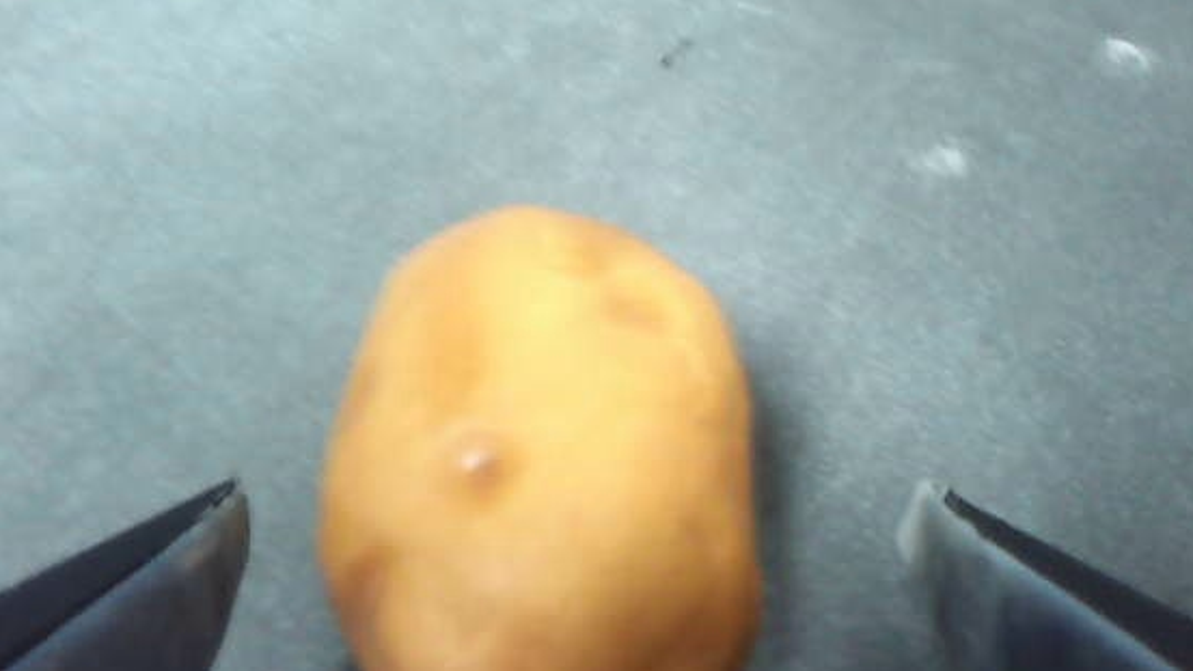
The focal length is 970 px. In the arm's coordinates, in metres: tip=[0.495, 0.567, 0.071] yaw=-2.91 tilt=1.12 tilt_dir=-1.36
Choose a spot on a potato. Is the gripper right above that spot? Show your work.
Potato: at (540, 497)
Spot straight below the gripper: (598, 506)
Error right in the picture ≈ -0.008 m
Error up in the picture ≈ -0.008 m
Picture right, in the arm's axes = (cos(yaw), sin(yaw)) = (cos(-2.91), sin(-2.91)) = (-0.973, -0.230)
Picture up, in the arm's axes = (-sin(yaw), cos(yaw)) = (0.230, -0.973)
Move = error right × picture right + error up × picture up = -0.008 × (-0.973, -0.230) + (-0.008) × (0.230, -0.973) = (0.006, 0.010) m
Target = tip + move = (0.495, 0.567) + (0.006, 0.010) = (0.501, 0.577) m
Distance to move = √(0.006² + 0.010²) = 0.012 m
Lined up (within 0.02 m)? 0.012 < 0.02, so yes
